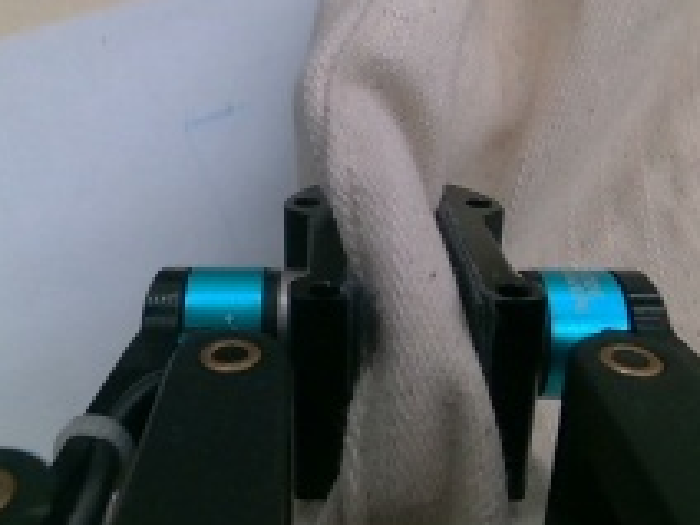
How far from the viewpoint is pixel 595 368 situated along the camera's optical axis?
72 millimetres

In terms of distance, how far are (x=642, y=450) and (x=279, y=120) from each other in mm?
138

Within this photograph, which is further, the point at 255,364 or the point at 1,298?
the point at 1,298

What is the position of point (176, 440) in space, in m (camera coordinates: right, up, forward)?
(-0.015, -0.015, 0.062)

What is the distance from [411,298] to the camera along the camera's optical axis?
8.1 cm

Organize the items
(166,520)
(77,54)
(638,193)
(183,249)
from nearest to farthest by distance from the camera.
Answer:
1. (166,520)
2. (638,193)
3. (183,249)
4. (77,54)

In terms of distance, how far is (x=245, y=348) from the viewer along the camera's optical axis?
0.07 metres

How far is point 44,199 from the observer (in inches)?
6.61

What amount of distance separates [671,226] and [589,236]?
0.050ft

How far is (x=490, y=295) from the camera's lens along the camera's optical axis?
8.2 cm

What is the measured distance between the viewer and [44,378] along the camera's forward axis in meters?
0.15

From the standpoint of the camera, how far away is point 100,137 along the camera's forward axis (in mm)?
177

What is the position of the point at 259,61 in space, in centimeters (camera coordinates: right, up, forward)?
(-2.5, 5.5, 19.0)

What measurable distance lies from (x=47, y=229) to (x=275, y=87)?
2.67 inches

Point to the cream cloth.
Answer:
[688, 97]

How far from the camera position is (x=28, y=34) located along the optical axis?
0.19 metres

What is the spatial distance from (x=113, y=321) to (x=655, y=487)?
0.406 feet
